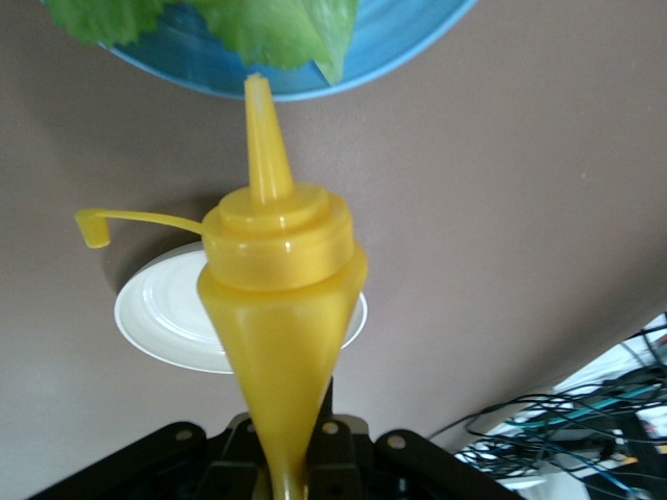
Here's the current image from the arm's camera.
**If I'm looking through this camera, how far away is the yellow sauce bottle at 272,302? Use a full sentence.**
The range from the camera to the yellow sauce bottle at 272,302 is 91 mm.

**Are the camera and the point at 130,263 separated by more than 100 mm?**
yes

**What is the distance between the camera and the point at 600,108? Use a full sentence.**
In this image, the depth of the point at 600,108 is roughly 236 mm.

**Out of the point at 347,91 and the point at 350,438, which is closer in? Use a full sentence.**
The point at 347,91 and the point at 350,438 differ in depth, and the closer of them is the point at 350,438.

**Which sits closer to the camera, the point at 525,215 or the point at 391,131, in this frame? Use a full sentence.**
Checking the point at 525,215 against the point at 391,131, the one with less depth is the point at 391,131.

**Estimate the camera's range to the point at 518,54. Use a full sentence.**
The point at 518,54 appears at a camera distance of 206 mm.

